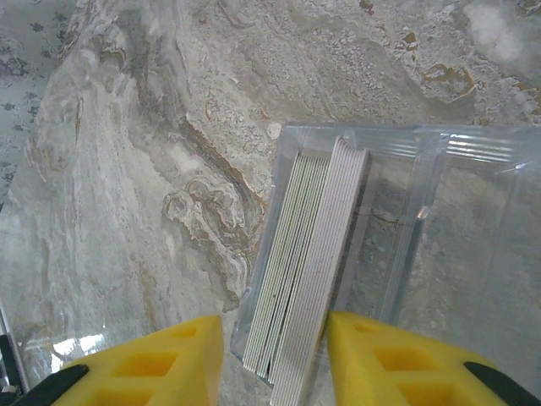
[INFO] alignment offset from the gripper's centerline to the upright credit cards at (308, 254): Right 0.010 m / up 0.015 m.
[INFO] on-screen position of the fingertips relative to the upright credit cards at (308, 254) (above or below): Below.
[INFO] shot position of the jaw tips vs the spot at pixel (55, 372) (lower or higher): Higher.
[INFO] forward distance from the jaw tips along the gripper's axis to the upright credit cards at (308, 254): 0.015 m.
